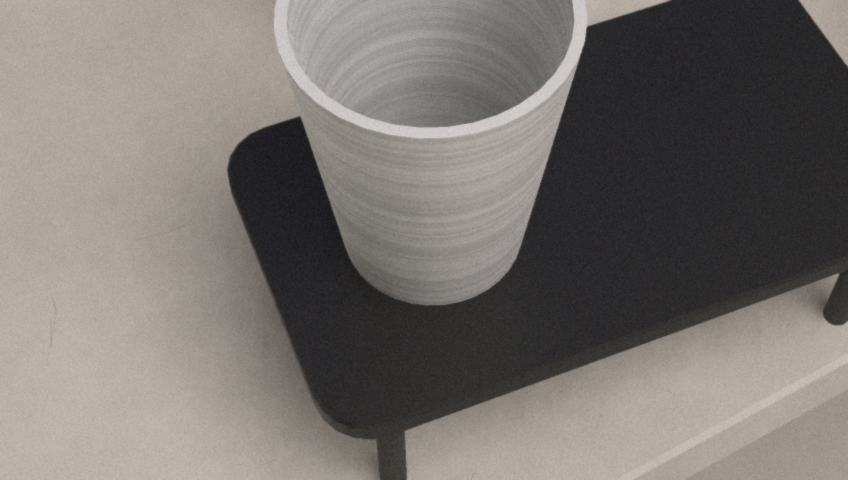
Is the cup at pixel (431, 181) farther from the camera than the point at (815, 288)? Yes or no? no
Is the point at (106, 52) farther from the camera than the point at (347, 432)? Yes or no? yes
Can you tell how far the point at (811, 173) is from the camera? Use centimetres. The point at (811, 173) lies at roughly 42.1 centimeters from the camera.
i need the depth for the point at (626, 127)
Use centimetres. The point at (626, 127) has a depth from the camera of 43.2 centimeters.
